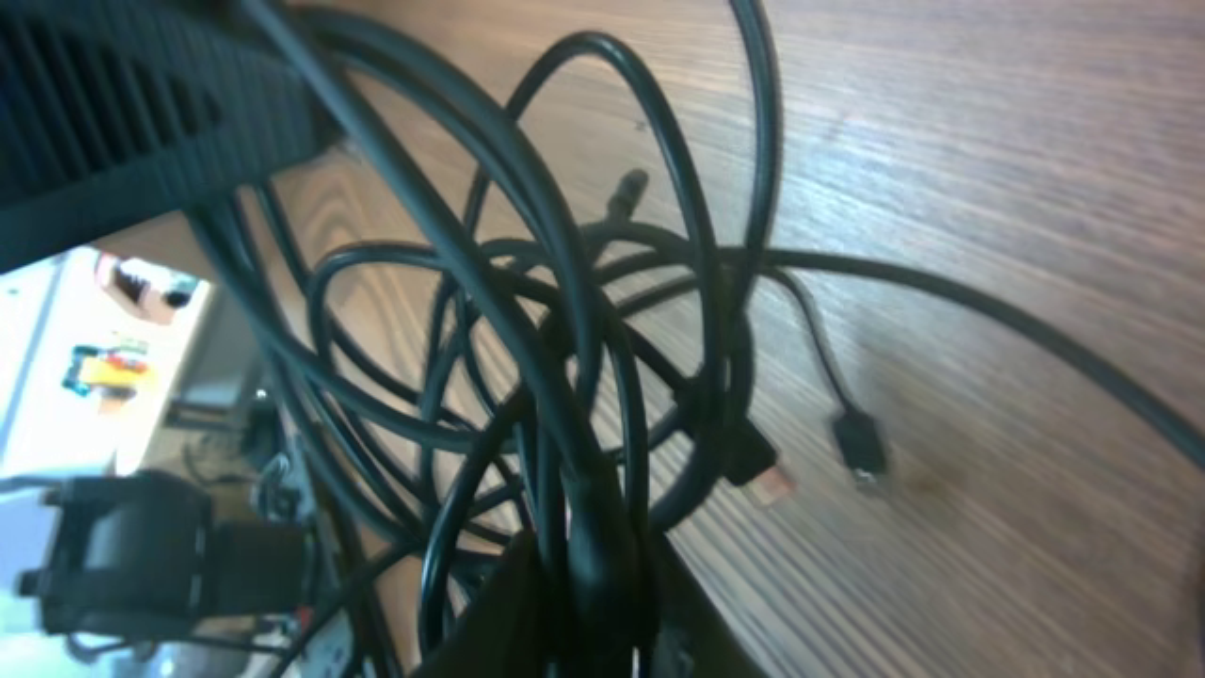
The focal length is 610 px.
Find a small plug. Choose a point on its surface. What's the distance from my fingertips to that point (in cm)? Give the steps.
Where the fingertips would meet: at (595, 561), depth ≈ 9.5 cm
Small plug: at (855, 430), depth ≈ 19.8 cm
Forward = object depth - fingertip depth = 19.8 - 9.5 = 10.3 cm
Right of the fingertips ≈ 8.5 cm
Down from the fingertips ≈ -0.5 cm
Distance = √(forward² + right² + down²) = √(10.3² + 8.5² + (-0.5)²) = 13.4 cm
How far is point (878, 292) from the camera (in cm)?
20.4
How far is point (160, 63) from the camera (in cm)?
8.7
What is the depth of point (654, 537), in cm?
8.9
